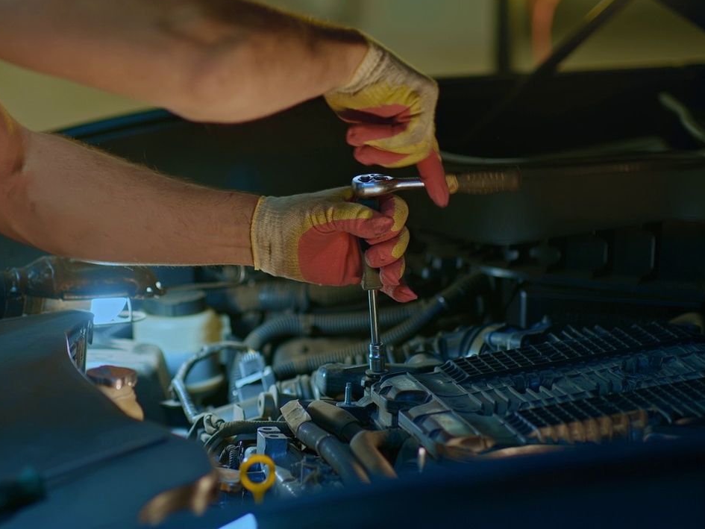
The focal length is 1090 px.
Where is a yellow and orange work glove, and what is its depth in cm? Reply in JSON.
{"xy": [393, 117], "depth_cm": 113.0}
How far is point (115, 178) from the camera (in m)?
1.24
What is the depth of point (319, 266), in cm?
119.5
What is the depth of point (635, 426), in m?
0.97
